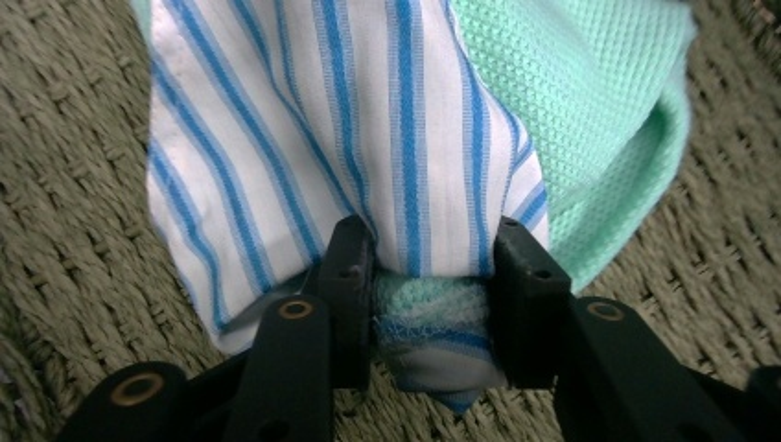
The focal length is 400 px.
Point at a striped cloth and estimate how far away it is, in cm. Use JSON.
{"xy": [328, 118], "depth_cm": 8.4}
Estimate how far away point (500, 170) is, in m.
0.083
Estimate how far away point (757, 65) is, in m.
0.136
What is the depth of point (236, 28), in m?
0.093
